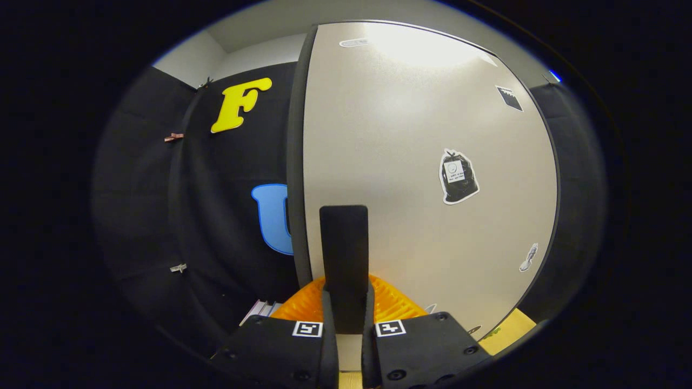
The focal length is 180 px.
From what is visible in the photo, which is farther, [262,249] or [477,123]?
[262,249]

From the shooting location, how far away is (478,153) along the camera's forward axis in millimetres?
140

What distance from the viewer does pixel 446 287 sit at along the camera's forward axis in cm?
15.1

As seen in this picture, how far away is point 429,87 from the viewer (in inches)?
5.38

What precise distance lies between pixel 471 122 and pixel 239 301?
3.275 ft

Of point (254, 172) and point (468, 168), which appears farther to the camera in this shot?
point (254, 172)

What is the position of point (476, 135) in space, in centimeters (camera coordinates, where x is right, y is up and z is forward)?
(13.1, 7.9, 13.9)

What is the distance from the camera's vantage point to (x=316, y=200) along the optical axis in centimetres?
14.5

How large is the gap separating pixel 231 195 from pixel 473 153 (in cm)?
72.8

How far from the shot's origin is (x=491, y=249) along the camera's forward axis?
0.147 meters

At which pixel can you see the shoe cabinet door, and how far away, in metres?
(411,179), 0.144 metres

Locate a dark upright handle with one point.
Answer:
[344, 253]

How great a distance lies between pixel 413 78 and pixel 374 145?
108 millimetres

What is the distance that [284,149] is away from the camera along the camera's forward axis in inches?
23.39

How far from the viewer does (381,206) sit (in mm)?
146

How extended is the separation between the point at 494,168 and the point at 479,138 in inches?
1.60

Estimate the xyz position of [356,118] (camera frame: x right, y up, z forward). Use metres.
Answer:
(0.005, 0.084, 0.141)

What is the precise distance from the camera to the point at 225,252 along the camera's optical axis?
56.8 centimetres

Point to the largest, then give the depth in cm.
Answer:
(458, 176), 14.3 cm

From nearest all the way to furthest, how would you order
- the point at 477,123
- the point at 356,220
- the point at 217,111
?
the point at 356,220 < the point at 477,123 < the point at 217,111
